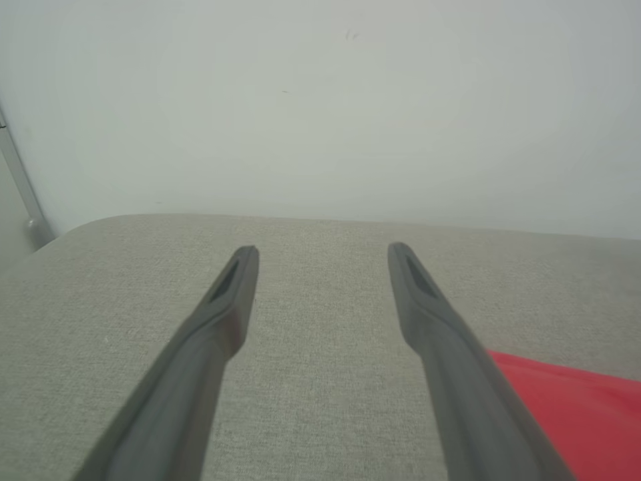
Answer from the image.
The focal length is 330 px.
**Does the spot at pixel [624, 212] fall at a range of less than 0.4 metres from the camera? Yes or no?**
no

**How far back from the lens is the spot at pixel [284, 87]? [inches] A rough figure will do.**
23 inches

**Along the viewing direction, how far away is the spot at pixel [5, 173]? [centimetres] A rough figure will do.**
66 centimetres

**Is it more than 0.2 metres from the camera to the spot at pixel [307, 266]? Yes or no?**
yes

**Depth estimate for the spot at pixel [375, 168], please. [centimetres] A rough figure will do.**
63 centimetres

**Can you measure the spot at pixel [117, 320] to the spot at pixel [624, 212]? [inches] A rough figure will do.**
35 inches

